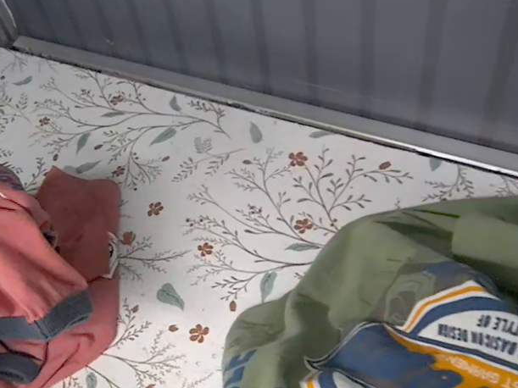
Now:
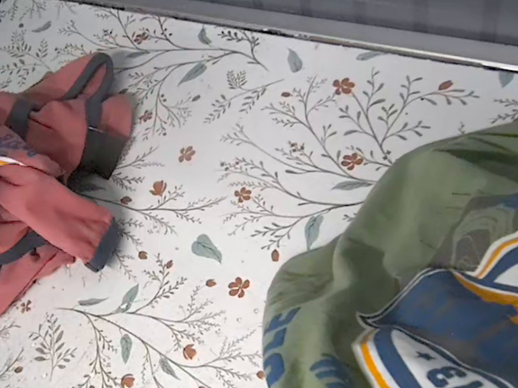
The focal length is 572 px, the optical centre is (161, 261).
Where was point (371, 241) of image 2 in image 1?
[318, 297]
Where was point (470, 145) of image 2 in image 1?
[403, 219]
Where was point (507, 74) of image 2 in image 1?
[436, 160]
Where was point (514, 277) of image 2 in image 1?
[433, 331]
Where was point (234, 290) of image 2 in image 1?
[194, 335]
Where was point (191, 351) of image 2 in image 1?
out of view
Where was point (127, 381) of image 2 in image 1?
out of view
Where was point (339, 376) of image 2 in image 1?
out of view
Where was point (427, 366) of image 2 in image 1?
out of view
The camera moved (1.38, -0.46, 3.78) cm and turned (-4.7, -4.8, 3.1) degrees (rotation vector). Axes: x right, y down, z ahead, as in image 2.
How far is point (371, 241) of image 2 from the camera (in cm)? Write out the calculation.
Match in image 1: (318, 297)
Lens distortion: small
Corrected for the turn = (318, 297) rotated by (4.7, 4.8, -3.1) degrees = (371, 240)
Parallax in y = 240 - 241 = -1 px, too small to triangulate
Depth by eye ≈ 34.6 cm
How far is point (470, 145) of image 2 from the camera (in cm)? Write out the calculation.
Match in image 1: (403, 219)
Lens distortion: small, but non-square pixels can throw off triangulation
Depth by eye ≈ 37.9 cm
